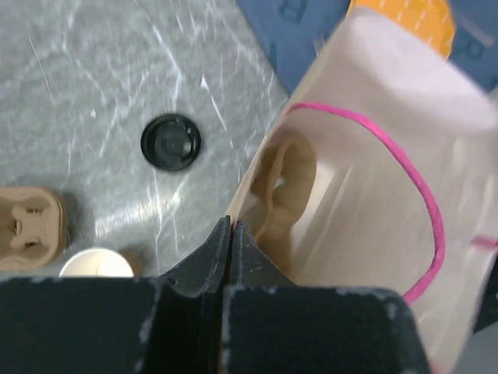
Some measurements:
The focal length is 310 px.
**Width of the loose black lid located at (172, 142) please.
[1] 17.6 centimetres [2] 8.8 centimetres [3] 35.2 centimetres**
[2]

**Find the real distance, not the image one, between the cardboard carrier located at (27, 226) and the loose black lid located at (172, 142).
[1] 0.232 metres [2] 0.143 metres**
[1]

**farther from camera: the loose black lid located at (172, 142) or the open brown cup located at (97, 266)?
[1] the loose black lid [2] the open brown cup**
[1]

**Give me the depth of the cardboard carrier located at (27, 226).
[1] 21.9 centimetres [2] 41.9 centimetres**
[2]

